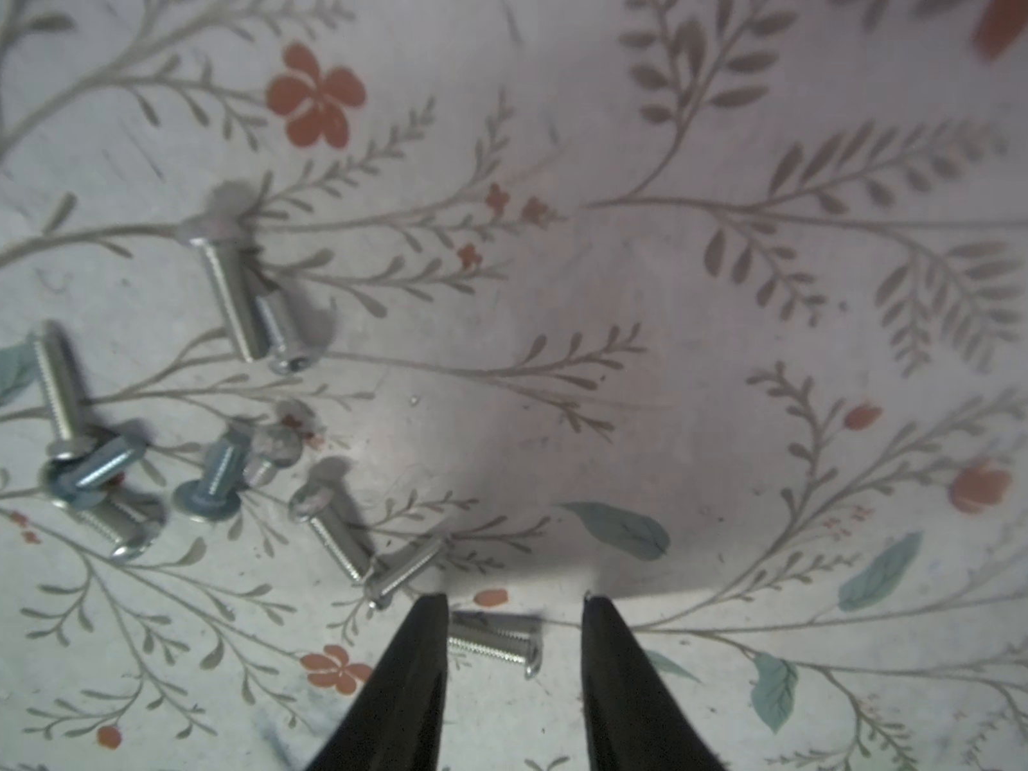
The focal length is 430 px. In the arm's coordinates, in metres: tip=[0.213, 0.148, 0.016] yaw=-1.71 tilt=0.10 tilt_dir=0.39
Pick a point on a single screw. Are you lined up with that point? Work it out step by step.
Single screw: pixel (493, 643)
Where the gripper would land: (516, 589)
Offset right in the image: about -0.006 m
Offset up in the image: about -0.016 m
Image right, in the arm's axes = (cos(yaw), sin(yaw)) = (cos(-1.71), sin(-1.71)) = (-0.139, -0.990)
Image up, in the arm's axes = (-sin(yaw), cos(yaw)) = (0.990, -0.139)
Move = offset right * image right + offset up * image up = -0.006 * (-0.139, -0.990) + (-0.016) * (0.990, -0.139) = (-0.015, 0.008) m
Goal = tip + move = (0.213, 0.148) + (-0.015, 0.008) = (0.198, 0.156) m
Length of the move = sqrt((-0.015)^2 + 0.008^2) = 0.017 m
Lined up (within 0.02 m)? 0.017 < 0.02, so yes
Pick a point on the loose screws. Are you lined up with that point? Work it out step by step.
Loose screws: pixel (215, 480)
Where the gripper would land: (516, 589)
Offset right in the image: about -0.060 m
Offset up in the image: about 0.032 m
Image right, in the arm's axes = (cos(yaw), sin(yaw)) = (cos(-1.71), sin(-1.71)) = (-0.139, -0.990)
Image up, in the arm's axes = (-sin(yaw), cos(yaw)) = (0.990, -0.139)
Move = offset right * image right + offset up * image up = -0.060 * (-0.139, -0.990) + 0.032 * (0.990, -0.139) = (0.040, 0.055) m
Goal = tip + move = (0.213, 0.148) + (0.040, 0.055) = (0.253, 0.203) m
Length of the move = sqrt(0.040^2 + 0.055^2) = 0.068 m
Lined up (within 0.02 m)? 0.068 >= 0.02, so no
